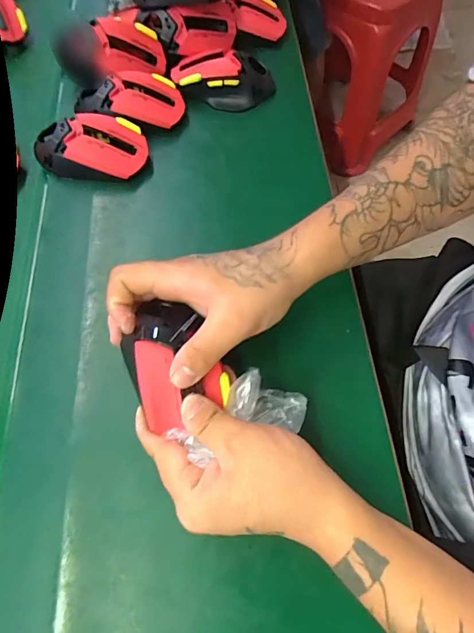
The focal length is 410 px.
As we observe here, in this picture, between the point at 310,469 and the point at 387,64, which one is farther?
the point at 387,64

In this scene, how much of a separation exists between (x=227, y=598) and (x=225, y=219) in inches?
12.74

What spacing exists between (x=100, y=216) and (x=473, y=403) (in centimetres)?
37.0

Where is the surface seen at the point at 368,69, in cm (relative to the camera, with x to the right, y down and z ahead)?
(37.7, -70.6, 118.5)

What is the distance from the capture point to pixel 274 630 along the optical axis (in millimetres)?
273

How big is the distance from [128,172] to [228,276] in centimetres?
21.0

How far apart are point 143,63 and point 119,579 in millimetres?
492

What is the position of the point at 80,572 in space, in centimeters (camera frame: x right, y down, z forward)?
(-10.7, 17.4, 28.1)

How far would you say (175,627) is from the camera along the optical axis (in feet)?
0.889

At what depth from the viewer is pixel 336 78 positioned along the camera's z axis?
1.468m

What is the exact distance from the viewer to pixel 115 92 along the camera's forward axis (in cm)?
43.6

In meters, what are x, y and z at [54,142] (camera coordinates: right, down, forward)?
(-0.180, -0.171, 0.407)

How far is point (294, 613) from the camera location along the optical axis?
0.275 metres

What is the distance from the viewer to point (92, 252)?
39.2cm

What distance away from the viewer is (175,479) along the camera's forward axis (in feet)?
0.856

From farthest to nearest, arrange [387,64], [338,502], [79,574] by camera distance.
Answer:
[387,64], [79,574], [338,502]

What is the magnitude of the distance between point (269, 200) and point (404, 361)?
0.706 ft

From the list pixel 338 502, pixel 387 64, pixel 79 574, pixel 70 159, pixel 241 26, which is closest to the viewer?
pixel 338 502

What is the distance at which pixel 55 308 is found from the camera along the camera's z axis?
14.49 inches

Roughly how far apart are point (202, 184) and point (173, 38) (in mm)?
189

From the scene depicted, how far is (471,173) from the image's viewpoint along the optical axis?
0.313 m

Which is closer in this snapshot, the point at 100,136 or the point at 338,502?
the point at 338,502

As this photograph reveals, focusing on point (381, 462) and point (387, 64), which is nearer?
point (381, 462)
